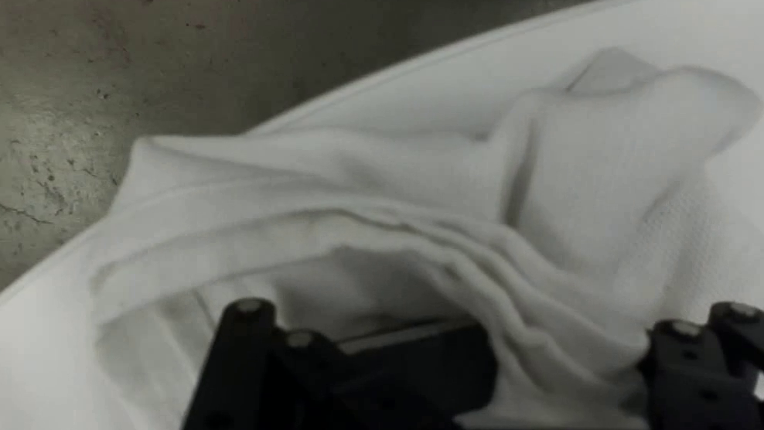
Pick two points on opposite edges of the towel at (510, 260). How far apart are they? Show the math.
Physical size ≈ 17.0 cm
Edge pixels: (97, 340), (743, 216)
Size in the image = √((743 - 97)² + (340 - 216)²) = 658 px
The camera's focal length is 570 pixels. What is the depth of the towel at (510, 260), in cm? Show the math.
Depth = focal length × physical size / size in the image = 570 × 17.0 / 658 = 14.7 cm
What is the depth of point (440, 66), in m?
0.144
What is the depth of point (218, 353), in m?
0.115
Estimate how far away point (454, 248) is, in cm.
13.8
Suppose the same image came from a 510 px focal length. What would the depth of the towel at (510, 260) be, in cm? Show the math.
Depth = focal length × physical size / size in the image = 510 × 17.0 / 658 = 13.2 cm
